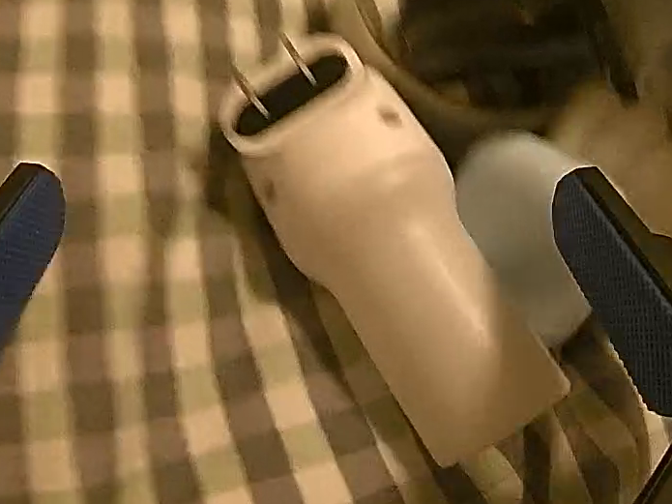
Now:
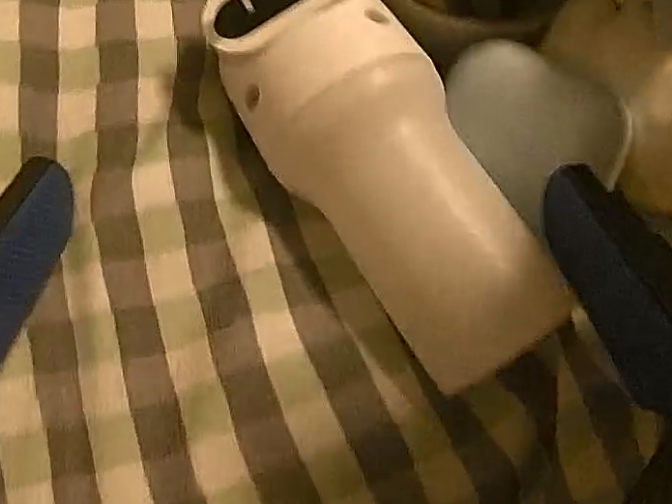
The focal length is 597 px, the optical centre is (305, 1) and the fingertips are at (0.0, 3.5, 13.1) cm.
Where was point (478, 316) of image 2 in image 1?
[475, 399]
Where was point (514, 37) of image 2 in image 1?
[526, 127]
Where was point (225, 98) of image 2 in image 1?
[246, 184]
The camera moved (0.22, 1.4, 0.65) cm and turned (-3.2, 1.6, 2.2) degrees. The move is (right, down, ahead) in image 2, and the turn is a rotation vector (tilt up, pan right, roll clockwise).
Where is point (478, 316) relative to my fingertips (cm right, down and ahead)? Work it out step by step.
In image 1: (475, 399)
Lens distortion: too large to triangulate
Depth ≈ 9.2 cm
Right of the camera ≈ 3.0 cm
Down from the camera ≈ 5.6 cm
From the fingertips = (right, down, depth) − fingertips = (3.0, 5.6, 9.2) − (0.0, 3.5, 13.1) = (3.0, 2.1, -3.9) cm
Is that point where the fingertips would close? maybe
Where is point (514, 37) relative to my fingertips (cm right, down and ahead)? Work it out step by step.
In image 1: (526, 127)
Lens distortion: too large to triangulate
Depth ≈ 14.5 cm
Right of the camera ≈ 5.3 cm
Down from the camera ≈ 0.9 cm
From the fingertips = (right, down, depth) − fingertips = (5.3, 0.9, 14.5) − (0.0, 3.5, 13.1) = (5.3, -2.6, 1.4) cm
Is that point where the fingertips would close? no
